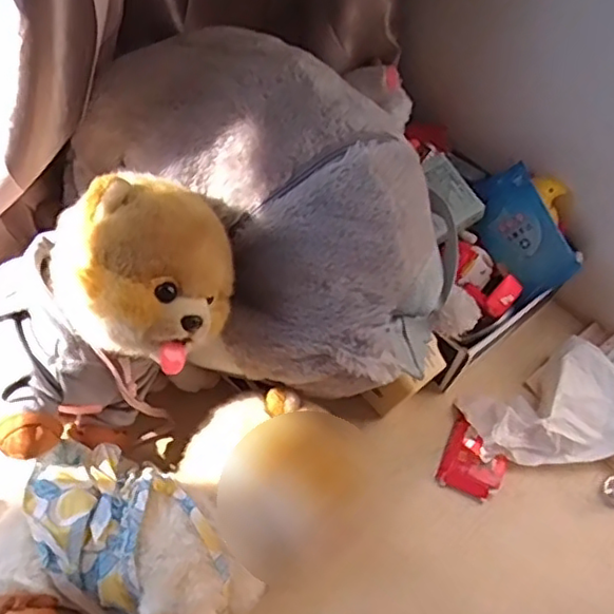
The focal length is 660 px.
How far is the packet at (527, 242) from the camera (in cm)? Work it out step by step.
Edges: (486, 177), (554, 290)
Real size ≈ 12.5 cm
Size in the image = √((554 - 486)² + (290 - 177)²) = 132 px
Depth = focal length · real size / size in the image = 660 · 12.5 / 132 = 62.5 cm
